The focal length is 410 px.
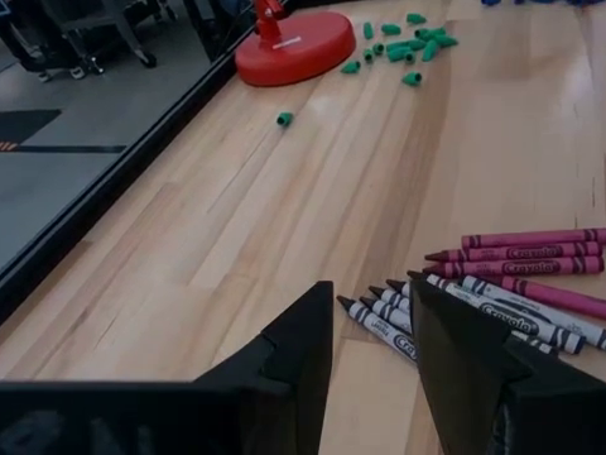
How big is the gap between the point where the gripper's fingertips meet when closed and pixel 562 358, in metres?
0.124

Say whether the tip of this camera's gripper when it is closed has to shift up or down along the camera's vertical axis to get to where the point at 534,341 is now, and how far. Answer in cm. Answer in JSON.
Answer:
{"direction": "down", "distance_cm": 3.3}

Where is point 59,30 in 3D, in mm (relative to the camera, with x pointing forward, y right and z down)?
(3457, -1930, -1570)

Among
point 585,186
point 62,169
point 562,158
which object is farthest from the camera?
point 62,169

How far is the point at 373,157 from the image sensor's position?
1.055 feet

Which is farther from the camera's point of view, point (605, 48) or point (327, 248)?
point (605, 48)

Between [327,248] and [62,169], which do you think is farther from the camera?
[62,169]

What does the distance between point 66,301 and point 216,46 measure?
2.929m

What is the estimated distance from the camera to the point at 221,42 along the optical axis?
2856 millimetres

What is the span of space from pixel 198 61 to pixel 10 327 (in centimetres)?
318.3

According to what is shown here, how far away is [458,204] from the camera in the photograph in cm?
25.9

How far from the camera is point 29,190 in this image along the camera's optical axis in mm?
2399

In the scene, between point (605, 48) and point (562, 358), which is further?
point (605, 48)

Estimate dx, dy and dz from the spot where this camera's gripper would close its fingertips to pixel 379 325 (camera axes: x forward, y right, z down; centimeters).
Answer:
(10.3, 1.9, 3.1)

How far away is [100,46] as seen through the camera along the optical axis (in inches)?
139.95

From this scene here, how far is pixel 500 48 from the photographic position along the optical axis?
0.386m

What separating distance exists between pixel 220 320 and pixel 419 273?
0.122 metres

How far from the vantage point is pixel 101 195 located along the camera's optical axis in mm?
376

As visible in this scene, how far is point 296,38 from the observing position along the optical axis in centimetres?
47.8

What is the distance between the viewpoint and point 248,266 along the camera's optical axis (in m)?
0.277

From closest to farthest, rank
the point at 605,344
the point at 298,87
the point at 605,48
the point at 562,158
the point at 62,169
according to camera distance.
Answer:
the point at 605,344, the point at 562,158, the point at 605,48, the point at 298,87, the point at 62,169

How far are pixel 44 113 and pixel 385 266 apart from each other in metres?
3.684

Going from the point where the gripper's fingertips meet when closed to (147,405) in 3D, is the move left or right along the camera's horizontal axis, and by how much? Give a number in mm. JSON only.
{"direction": "left", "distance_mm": 34}

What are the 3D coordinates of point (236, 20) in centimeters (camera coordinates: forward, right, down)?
(217.7, -34.0, -107.8)

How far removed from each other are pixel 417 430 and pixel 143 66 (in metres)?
3.757

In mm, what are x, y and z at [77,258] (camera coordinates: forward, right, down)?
(339, -177, 25)

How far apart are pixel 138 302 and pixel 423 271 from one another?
18.8cm
